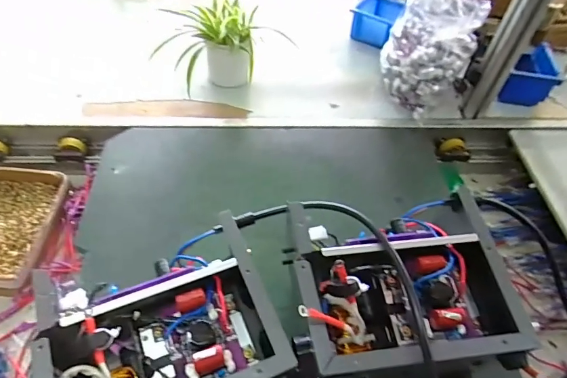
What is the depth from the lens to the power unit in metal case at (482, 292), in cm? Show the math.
Edge pixels: (297, 292), (516, 292)
Actual span across the line of sight ≈ 23.5 cm
Apparent span = 516 - 297 = 219 px
Focal length ≈ 400 px
Depth = focal length · actual span / apparent span = 400 · 23.5 / 219 = 42.9 cm
